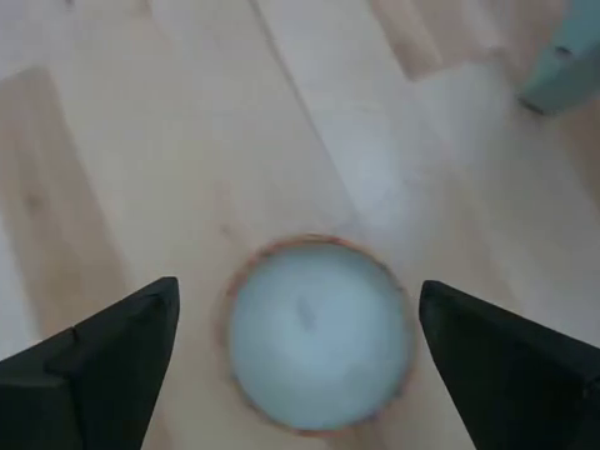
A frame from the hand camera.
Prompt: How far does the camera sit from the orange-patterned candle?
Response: About 13.1 centimetres from the camera.

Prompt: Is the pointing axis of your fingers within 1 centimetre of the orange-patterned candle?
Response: nope

